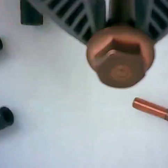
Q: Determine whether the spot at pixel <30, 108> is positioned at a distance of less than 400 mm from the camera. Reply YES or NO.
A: YES
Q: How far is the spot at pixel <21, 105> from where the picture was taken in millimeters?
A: 254
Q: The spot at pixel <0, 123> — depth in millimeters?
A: 224
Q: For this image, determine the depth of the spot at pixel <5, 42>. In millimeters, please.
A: 259
